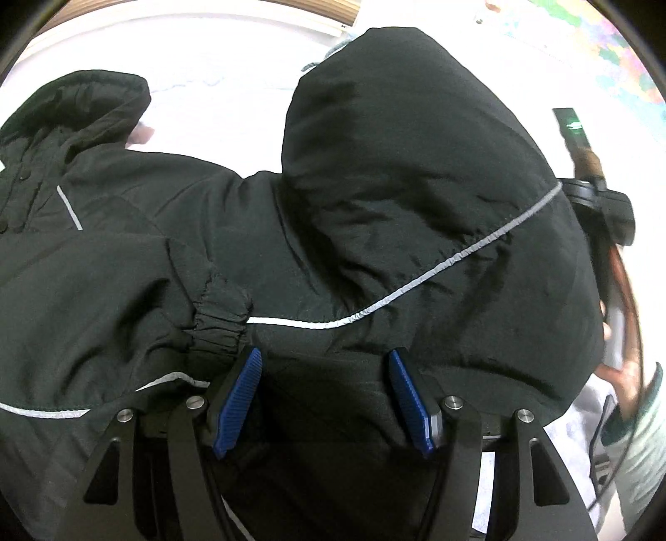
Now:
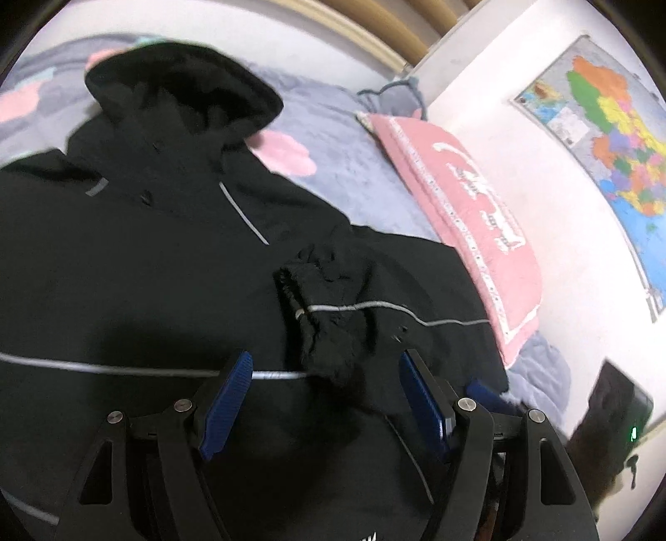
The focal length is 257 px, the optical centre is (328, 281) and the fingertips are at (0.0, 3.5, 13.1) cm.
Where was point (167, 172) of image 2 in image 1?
[22, 197]
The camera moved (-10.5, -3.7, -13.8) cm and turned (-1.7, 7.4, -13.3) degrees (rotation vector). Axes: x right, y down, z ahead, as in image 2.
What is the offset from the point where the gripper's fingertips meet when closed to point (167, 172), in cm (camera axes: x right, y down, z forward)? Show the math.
In image 1: (22, 197)
Lens distortion: too large to triangulate
Depth ≈ 18.3 cm
Right of the camera ≈ -14.5 cm
Down from the camera ≈ -9.8 cm
Offset = (right, down, depth) - fingertips = (-14.5, -9.8, 18.3) - (0.0, 3.5, 13.1) = (-14.5, -13.3, 5.2) cm
Is that point where the fingertips would close? no
